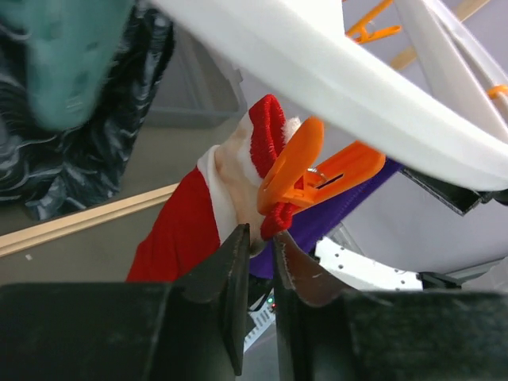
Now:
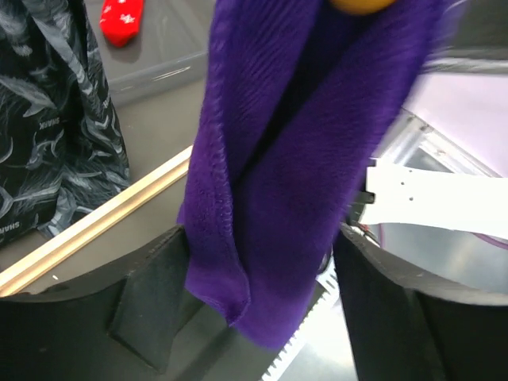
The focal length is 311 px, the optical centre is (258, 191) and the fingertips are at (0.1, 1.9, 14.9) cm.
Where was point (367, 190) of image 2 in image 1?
[315, 255]
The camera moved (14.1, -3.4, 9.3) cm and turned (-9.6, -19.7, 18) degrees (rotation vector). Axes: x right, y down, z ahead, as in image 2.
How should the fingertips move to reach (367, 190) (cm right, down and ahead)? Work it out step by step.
Match in image 1: (315, 255)
Lens distortion: small
Without the rotation = (315, 255) rotated by (9.6, 19.7, -18) degrees = (446, 166)
Disparity in x = 446 - 367 = 79 px
Pixels from centre = 446 - 258 = 188 px
Depth = (focal length × move right - pixels from centre × move ahead) / disparity = (311 × 14.1 - 188 × 9.3) / 79 = (4385.1 - 1748.4) / 79 = 2636.7 / 79 = 33.4 cm
Right of the camera = (x - centre x) × depth / focal length = (367 - 258) × 33.4 / 311 = 11.7 cm
Down from the camera = (y - centre y) × depth / focal length = (190 - 191) × 33.4 / 311 = -0.1 cm
Offset = (right, down, depth) - fingertips = (11.7, -0.1, 33.4) - (0.1, 1.9, 14.9) = (11.6, -2.0, 18.5) cm
Between the fingers? no
